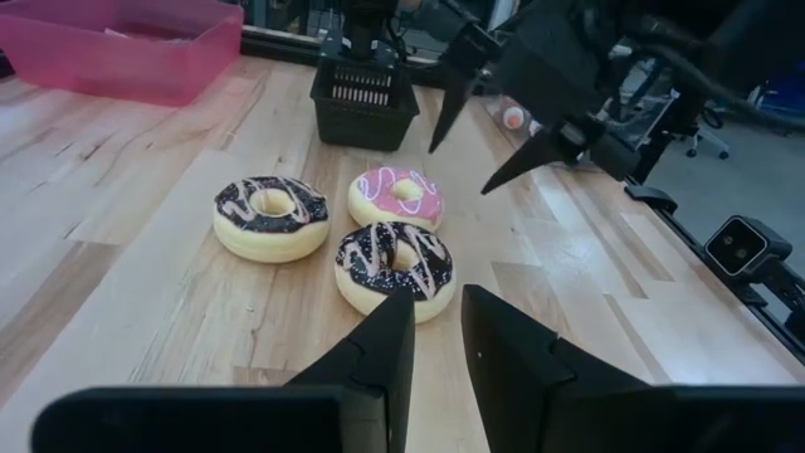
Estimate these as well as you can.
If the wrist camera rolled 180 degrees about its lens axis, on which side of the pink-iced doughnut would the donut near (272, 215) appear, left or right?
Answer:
right
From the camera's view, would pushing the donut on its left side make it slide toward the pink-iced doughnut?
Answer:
yes
